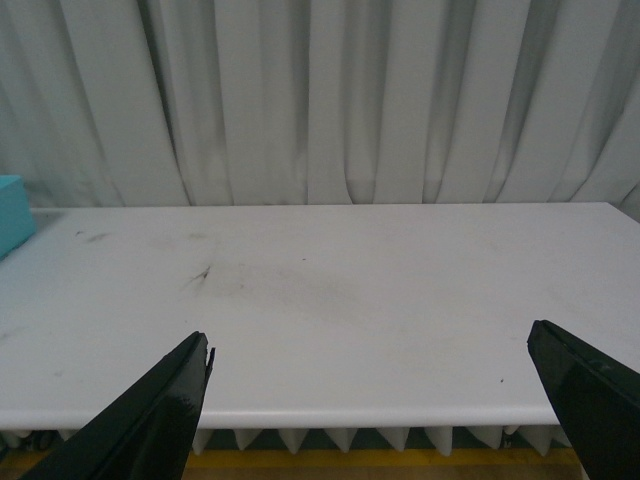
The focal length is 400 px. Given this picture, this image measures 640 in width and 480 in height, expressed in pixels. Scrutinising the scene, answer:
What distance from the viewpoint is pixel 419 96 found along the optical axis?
1.995ft

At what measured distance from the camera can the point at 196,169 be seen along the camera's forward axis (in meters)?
0.67

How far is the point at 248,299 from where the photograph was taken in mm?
523

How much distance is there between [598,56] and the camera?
576 millimetres

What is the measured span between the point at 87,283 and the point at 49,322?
3.23 inches

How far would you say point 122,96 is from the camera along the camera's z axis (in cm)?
59.9

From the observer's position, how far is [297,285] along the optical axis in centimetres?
55.1

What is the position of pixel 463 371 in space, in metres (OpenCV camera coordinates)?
(0.152, 0.135, 0.421)

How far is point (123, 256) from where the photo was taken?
61.0 cm

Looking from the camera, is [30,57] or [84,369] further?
[30,57]

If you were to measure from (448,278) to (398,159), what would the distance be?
0.22m

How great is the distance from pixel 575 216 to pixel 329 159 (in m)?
0.47

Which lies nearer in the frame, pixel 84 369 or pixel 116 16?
pixel 84 369

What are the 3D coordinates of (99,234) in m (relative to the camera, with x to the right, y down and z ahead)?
(-0.381, -0.018, 0.682)

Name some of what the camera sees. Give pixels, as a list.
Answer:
- teal bin [11, 226]

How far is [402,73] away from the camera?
1.951ft

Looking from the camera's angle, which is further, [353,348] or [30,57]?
[30,57]

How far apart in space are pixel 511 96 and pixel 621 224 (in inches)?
12.70
